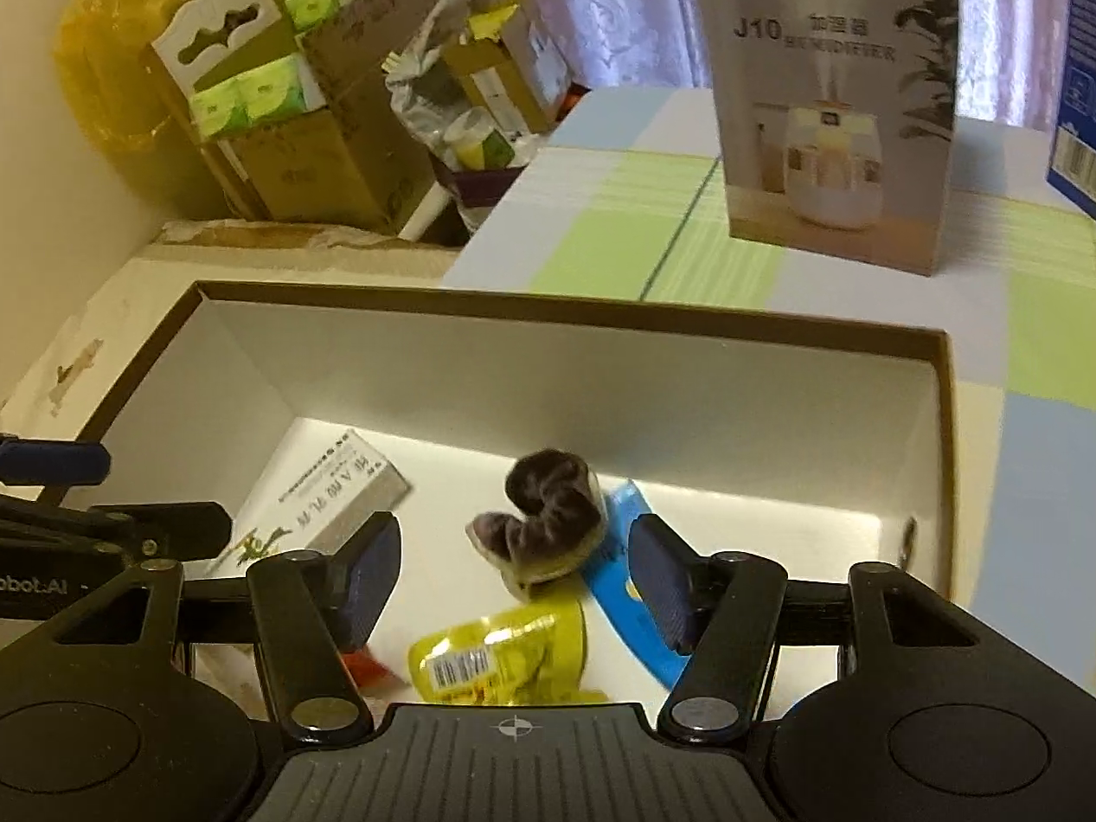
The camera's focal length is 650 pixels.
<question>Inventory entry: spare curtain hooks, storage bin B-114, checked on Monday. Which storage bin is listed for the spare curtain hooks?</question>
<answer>The spare curtain hooks are listed in storage bin B-114.</answer>
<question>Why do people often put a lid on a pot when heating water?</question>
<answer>A lid keeps heat in, so the water boils sooner.</answer>
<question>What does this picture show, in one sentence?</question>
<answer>A black two-fingered gripper reaches over an open box holding a few small items, with a checked cloth and packaging behind it.</answer>
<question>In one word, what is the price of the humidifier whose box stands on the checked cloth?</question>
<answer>Unknown</answer>
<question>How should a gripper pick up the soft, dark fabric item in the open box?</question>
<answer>Pinch its gathered fabric gently.</answer>
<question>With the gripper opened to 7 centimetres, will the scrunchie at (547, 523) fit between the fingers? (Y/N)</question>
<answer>Y</answer>
